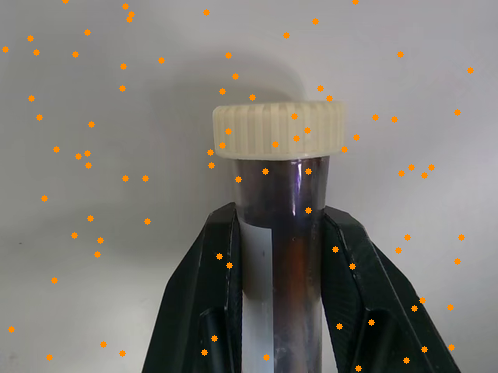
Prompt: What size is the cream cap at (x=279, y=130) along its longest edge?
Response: approximately 32 millimeters

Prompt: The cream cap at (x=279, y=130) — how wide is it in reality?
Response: approximately 13 millimeters

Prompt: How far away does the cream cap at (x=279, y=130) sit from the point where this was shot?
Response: approximately 68 millimeters

